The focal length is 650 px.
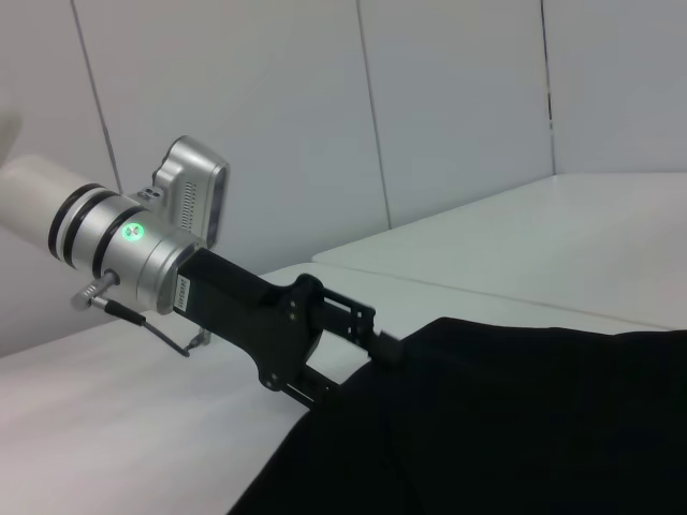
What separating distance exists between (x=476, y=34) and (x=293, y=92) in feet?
1.185

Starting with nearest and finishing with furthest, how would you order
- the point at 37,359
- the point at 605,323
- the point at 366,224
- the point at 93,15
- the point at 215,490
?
the point at 215,490 < the point at 605,323 < the point at 37,359 < the point at 93,15 < the point at 366,224

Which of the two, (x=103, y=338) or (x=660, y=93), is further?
(x=660, y=93)

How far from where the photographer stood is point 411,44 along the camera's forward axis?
1.054m

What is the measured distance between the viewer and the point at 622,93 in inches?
44.15

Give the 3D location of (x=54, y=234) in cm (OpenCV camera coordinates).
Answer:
(-19.6, -1.6, 43.4)

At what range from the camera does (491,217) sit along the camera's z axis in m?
1.031

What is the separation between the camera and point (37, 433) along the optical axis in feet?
1.685

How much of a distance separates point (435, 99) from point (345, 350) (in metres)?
0.646

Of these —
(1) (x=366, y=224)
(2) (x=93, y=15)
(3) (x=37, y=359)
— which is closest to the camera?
(3) (x=37, y=359)

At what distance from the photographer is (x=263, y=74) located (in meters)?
0.936

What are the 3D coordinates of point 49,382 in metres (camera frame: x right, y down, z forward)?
(-0.285, 0.118, 0.624)

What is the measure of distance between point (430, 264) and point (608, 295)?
255 millimetres

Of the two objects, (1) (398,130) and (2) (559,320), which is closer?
(2) (559,320)

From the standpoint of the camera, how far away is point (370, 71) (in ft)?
3.361

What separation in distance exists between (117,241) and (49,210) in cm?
4.8

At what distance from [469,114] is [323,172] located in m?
0.305

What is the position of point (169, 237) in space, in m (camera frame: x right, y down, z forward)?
(-0.123, -0.014, 0.443)

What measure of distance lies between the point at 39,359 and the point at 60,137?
28.8 centimetres

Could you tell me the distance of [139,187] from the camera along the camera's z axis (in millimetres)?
878

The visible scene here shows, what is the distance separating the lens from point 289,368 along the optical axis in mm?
420

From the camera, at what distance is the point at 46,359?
2.275ft

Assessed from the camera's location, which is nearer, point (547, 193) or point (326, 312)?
point (326, 312)
